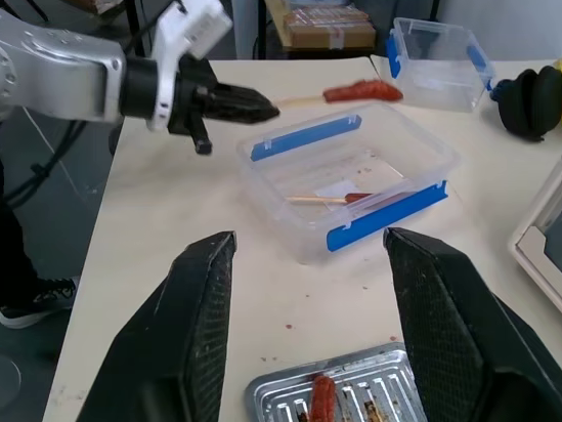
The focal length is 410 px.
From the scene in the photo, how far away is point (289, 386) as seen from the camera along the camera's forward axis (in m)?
0.287

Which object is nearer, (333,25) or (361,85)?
(361,85)

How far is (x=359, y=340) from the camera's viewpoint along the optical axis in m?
0.321

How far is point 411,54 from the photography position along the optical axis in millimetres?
709

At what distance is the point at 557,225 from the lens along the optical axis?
1.076ft

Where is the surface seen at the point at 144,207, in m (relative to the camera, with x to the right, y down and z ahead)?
(-0.140, -0.003, 0.419)

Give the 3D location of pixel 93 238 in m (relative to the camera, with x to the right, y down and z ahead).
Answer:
(-0.177, 0.026, 0.383)

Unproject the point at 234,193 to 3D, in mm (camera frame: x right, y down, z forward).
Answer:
(-50, -19, 442)

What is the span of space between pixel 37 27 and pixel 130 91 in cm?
7.6

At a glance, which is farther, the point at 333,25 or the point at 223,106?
the point at 333,25

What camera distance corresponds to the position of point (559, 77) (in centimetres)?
51.9

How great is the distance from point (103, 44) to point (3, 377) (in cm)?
34.4

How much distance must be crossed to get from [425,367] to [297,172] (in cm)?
39.9

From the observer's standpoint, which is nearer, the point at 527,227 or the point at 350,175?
the point at 527,227

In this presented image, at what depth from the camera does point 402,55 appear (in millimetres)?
620

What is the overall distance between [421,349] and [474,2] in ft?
3.680

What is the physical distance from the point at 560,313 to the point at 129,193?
43.2 centimetres

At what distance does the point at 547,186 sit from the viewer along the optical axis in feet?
1.063

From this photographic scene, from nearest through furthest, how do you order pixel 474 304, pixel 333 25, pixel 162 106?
pixel 474 304 → pixel 162 106 → pixel 333 25

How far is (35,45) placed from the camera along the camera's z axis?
0.935 feet

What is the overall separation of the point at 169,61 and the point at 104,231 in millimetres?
174

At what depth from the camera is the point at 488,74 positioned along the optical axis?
574 mm

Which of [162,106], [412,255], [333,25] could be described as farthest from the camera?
[333,25]
